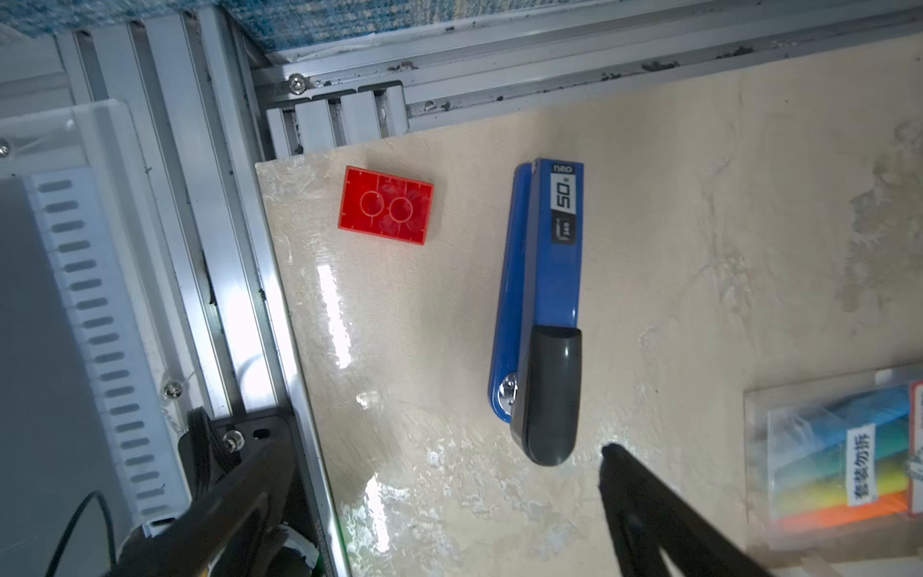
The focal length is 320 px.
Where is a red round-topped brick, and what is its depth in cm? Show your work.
Location: (386, 201)
Edge pixels: (342, 196), (429, 214)
Apparent span = √((429 - 342)² + (214 - 196)²) = 89 px
True span ≈ 4.7 cm
Depth = focal length · true span / apparent span = 320 · 4.7 / 89 = 16.9 cm
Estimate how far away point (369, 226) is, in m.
0.176
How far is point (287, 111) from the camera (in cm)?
20.9
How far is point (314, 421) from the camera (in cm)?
21.1
